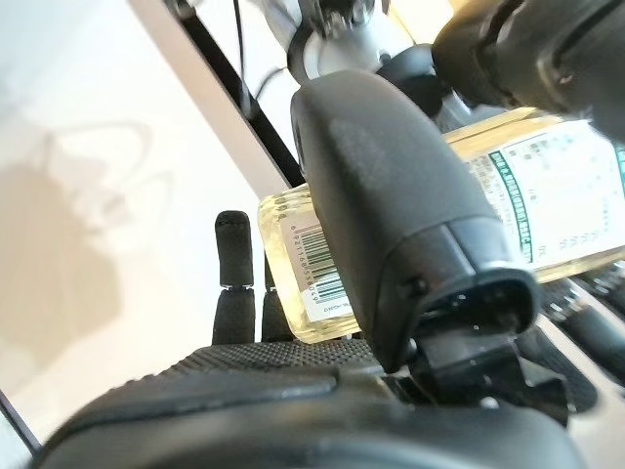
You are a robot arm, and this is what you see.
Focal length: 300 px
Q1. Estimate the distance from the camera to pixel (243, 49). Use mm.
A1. around 315 mm

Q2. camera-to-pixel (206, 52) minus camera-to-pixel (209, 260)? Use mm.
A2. around -73 mm

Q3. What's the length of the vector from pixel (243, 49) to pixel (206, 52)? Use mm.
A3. around 49 mm

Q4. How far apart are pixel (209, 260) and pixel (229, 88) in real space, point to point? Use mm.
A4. around 218 mm

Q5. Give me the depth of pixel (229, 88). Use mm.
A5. around 337 mm

